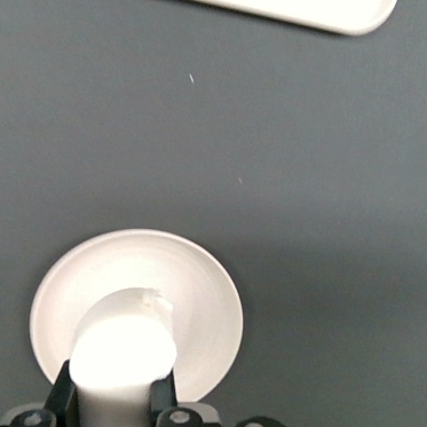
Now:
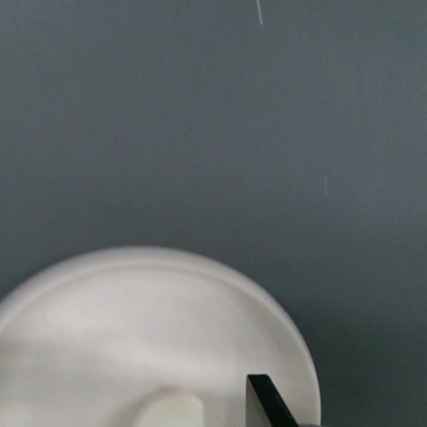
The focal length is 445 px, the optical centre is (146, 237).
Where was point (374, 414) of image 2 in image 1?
[281, 316]
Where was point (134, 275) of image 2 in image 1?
[126, 242]
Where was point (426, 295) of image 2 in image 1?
[307, 241]
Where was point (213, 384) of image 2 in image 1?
[179, 304]
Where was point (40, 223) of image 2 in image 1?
[66, 215]
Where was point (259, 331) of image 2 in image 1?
[204, 270]
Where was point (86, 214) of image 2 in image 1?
[93, 207]
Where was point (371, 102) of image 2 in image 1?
[264, 126]
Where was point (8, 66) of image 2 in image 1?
[39, 121]
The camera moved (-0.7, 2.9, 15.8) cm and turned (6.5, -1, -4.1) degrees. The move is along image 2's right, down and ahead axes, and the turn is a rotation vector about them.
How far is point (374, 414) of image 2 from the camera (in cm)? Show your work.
In image 1: (281, 316)
Lens distortion: small
Corrected for the turn = (281, 316) rotated by (-6.5, 1, 4.1) degrees = (285, 380)
Parallax in x = 285 - 374 = -89 px
Pixels from centre = 285 - 146 = 139 px
Depth = (focal length * move right - pixels from centre * move ahead) / parallax = (445 * (-0.7) - 139 * 15.8) / (-89) = (-311.5 - 2196.2) / (-89) = -2507.7 / (-89) = 28.2 cm
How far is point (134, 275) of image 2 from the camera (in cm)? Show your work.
In image 1: (126, 242)
Lens distortion: small
Corrected for the turn = (126, 242) rotated by (-6.5, 1, 4.1) degrees = (132, 292)
Parallax in y = 292 - 275 = 17 px
Pixels from centre = 292 - 237 = 55 px
Depth = (focal length * move down - pixels from centre * move ahead) / parallax = (445 * 2.9 - 55 * 15.8) / 17 = (1290.5 - 869) / 17 = 421.5 / 17 = 24.8 cm
